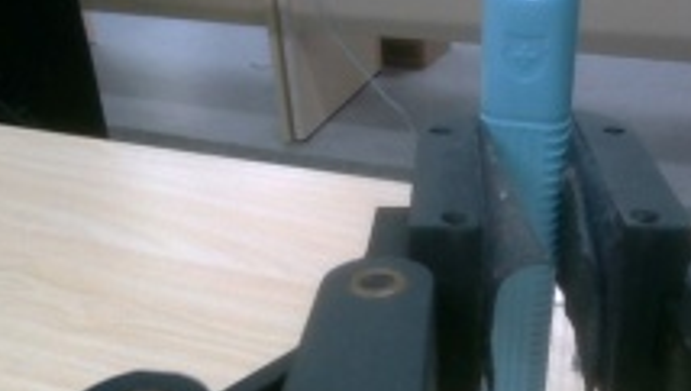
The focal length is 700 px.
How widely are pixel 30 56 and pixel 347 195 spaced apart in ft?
4.08

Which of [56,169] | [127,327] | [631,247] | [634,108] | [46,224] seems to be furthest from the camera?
[634,108]

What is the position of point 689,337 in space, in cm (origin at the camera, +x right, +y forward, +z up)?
(3.4, 6.7, -1.4)

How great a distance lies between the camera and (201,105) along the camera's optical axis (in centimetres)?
223.8

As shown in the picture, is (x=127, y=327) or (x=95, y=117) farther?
(x=95, y=117)

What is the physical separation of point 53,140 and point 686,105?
1835mm

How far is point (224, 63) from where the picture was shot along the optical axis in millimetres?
2543

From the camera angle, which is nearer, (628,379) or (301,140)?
(628,379)

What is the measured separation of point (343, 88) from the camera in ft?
6.72

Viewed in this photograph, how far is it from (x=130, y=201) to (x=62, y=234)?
46 mm

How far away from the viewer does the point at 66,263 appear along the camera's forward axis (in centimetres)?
45.2

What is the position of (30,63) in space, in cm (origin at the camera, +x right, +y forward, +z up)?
(-63.2, 152.4, 27.5)

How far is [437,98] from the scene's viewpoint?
210.7cm

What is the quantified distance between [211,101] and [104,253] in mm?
1857

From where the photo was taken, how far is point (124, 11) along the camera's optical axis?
195.1 cm

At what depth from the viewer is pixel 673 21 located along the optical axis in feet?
4.53

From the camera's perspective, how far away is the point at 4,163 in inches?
22.63

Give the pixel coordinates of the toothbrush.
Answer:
(527, 27)
